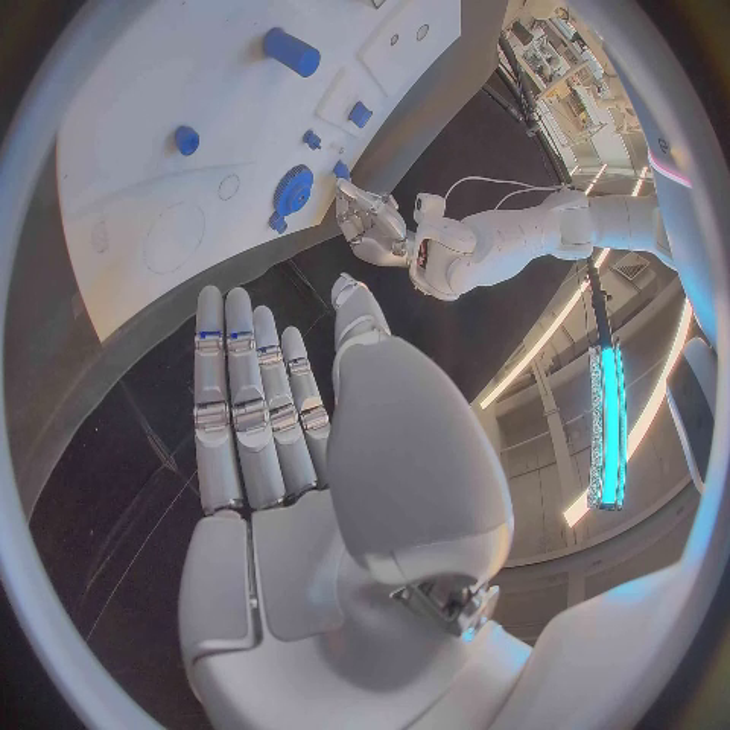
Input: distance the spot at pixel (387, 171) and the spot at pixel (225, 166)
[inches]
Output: 18.3
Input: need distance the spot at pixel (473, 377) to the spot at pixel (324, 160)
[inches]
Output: 49.5
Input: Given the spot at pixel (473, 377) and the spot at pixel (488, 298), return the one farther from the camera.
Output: spot at pixel (473, 377)
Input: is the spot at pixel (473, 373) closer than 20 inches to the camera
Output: No
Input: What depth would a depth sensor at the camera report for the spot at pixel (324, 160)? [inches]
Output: 9.3
